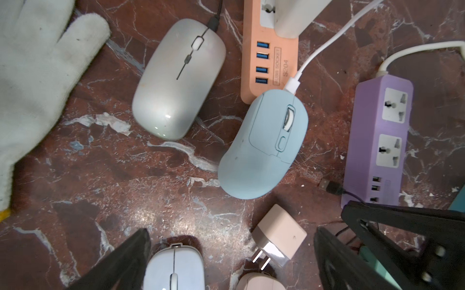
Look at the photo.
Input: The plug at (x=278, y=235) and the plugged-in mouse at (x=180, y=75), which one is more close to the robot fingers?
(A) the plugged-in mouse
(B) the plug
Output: B
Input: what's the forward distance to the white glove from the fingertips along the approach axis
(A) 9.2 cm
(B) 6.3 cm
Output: A
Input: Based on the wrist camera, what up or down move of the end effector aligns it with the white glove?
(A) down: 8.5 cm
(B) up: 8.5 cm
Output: B
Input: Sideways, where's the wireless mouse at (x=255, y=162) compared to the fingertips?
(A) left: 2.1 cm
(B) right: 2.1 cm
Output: B
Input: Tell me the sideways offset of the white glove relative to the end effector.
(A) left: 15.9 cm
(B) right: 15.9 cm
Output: A
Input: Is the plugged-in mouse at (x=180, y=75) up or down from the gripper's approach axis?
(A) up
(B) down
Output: A
